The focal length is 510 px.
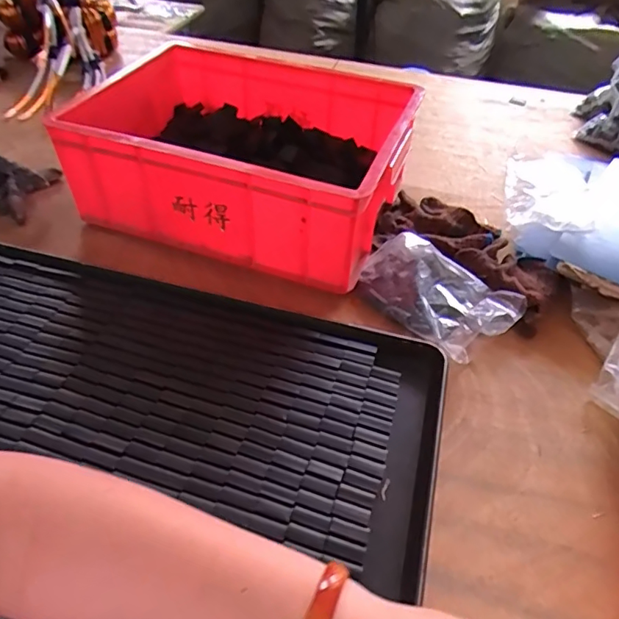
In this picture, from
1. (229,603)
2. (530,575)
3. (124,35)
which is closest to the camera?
(229,603)

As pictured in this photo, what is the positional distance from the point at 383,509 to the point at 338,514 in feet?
0.135

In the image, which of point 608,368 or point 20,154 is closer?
point 608,368

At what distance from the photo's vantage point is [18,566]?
25.7cm

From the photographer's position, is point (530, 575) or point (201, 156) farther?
point (201, 156)

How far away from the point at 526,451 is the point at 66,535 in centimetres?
40.6

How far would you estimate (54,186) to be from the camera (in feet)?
2.444

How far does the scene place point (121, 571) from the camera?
0.870 ft

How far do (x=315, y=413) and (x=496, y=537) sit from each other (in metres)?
0.189

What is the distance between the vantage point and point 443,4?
2.263m

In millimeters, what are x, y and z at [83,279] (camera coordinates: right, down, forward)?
(-263, -35, 594)

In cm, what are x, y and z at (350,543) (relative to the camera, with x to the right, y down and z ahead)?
(3.3, 18.8, 41.1)

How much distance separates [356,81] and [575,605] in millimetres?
655

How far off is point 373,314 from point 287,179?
0.188m

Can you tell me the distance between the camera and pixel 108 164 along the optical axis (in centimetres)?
62.6

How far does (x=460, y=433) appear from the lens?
0.504 m

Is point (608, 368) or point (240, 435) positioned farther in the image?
point (608, 368)

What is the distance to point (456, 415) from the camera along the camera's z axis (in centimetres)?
51.8

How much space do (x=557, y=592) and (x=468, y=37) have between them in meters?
2.469

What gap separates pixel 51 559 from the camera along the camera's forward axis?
10.25 inches

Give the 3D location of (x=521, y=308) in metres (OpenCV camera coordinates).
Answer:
(0.240, -0.001, 0.578)

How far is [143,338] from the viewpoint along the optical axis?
54.8 centimetres

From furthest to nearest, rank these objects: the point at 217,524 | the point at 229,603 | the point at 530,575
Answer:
the point at 530,575, the point at 217,524, the point at 229,603
